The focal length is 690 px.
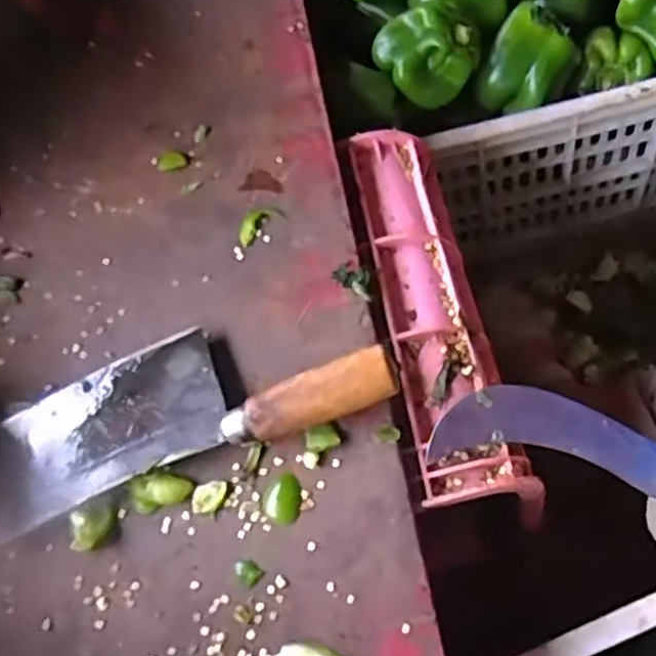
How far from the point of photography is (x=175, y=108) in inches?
21.32

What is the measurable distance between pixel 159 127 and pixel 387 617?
0.38 m

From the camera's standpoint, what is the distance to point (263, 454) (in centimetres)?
41.8

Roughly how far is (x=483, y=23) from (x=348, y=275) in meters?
0.28

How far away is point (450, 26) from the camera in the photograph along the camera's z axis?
0.54m

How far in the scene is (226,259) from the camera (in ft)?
1.57

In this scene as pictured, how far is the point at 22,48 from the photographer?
56.0cm

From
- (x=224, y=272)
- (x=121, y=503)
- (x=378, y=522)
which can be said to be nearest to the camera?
(x=378, y=522)

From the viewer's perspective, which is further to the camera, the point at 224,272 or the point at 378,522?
the point at 224,272

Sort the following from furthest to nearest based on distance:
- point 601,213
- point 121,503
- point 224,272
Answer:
1. point 601,213
2. point 224,272
3. point 121,503

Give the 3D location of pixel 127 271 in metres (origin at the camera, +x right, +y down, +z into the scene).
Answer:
(-0.129, -0.037, 0.495)

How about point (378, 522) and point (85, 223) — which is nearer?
point (378, 522)

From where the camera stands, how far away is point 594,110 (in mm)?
549

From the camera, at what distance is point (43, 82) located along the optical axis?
1.861 feet

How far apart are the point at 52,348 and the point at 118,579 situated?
160 millimetres

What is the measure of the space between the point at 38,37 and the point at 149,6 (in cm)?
8.7

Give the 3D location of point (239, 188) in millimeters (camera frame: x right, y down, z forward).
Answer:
(-56, -96, 500)

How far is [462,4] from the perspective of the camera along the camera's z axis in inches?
21.91

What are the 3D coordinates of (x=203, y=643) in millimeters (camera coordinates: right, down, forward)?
(-64, 170, 386)

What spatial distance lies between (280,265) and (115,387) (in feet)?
0.41

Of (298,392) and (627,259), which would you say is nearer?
(298,392)

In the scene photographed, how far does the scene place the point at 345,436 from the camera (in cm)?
40.9

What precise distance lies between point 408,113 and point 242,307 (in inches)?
8.84
